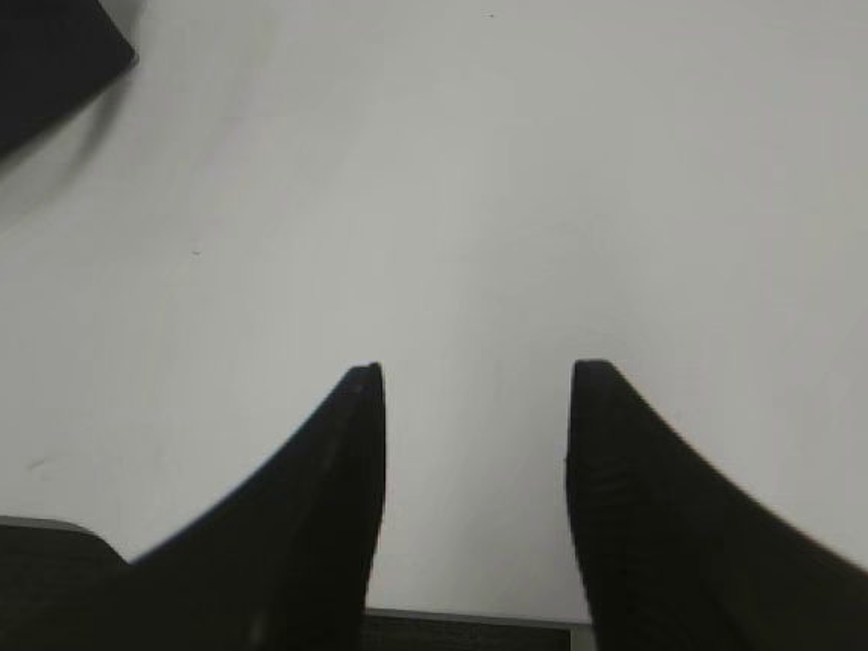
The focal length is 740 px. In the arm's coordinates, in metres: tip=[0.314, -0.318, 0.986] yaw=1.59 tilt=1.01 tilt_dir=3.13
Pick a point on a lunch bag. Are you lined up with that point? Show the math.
Lunch bag: at (49, 29)
Going straight down, the gripper lands at: (444, 617)
Offset right in the picture ≈ -0.217 m
Offset up in the picture ≈ 0.286 m
Picture right, in the arm's axes = (cos(yaw), sin(yaw)) = (cos(1.59), sin(1.59)) = (-0.019, 1.000)
Picture up, in the arm's axes = (-sin(yaw), cos(yaw)) = (-1.000, -0.019)
Move = offset right × picture right + offset up × picture up = -0.217 × (-0.019, 1.000) + 0.286 × (-1.000, -0.019) = (-0.282, -0.222) m
New position = tip + move = (0.314, -0.318) + (-0.282, -0.222) = (0.032, -0.540) m
Length of the move = √((-0.282)² + (-0.222)²) = 0.359 m
Lined up (within 0.02 m)? 0.359 ≥ 0.02, so no
